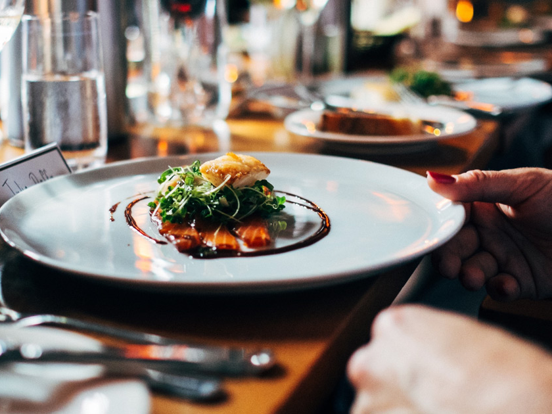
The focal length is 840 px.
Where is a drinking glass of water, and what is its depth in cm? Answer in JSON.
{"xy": [64, 86], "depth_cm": 68.3}
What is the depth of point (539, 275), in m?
0.622
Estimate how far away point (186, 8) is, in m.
0.917
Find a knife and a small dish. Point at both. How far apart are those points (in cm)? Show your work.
Knife: at (39, 351), depth ≈ 35.4 cm
Small dish: at (387, 142), depth ≈ 72.5 cm
Offset across the image ≈ 25.3 cm
Depth offset = 72.5 - 35.4 = 37.1 cm
Straight-line distance = sqrt(offset across the image^2 + depth offset^2) = sqrt(25.3^2 + 37.1^2) = 44.9 cm
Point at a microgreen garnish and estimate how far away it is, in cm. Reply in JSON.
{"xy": [209, 197], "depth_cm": 54.7}
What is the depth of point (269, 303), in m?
0.434
